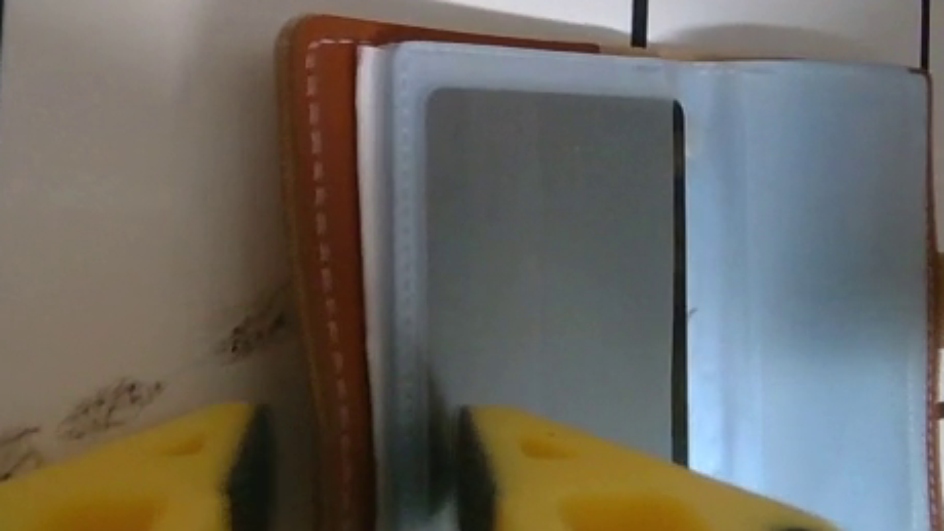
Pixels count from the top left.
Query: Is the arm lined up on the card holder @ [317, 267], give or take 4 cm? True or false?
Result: True
